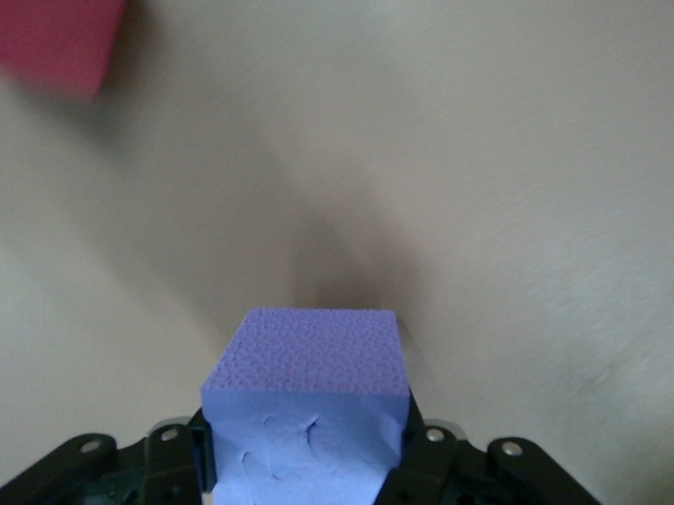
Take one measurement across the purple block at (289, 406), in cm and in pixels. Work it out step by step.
Real size ≈ 5.7 cm
Edges: (203, 406), (408, 406)
Size in the image = 408 − 203 = 205 px
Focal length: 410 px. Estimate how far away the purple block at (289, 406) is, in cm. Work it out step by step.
Distance = focal length × real size / size in the image = 410 × 5.7 / 205 = 11.4 cm
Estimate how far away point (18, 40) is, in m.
0.14
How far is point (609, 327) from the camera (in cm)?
16.6
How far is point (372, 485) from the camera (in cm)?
11.7
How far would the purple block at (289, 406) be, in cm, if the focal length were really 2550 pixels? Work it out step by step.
Distance = focal length × real size / size in the image = 2550 × 5.7 / 205 = 70.9 cm
